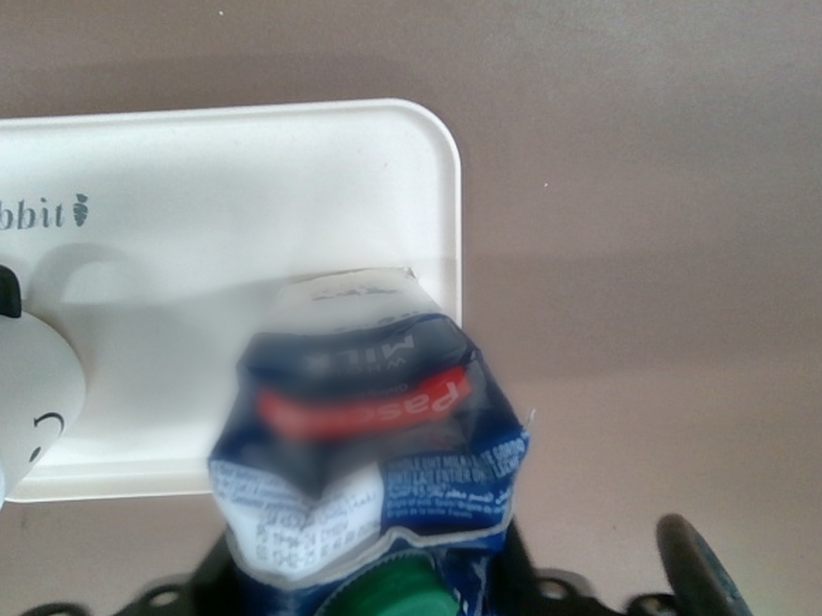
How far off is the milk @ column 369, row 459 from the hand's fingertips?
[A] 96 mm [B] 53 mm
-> B
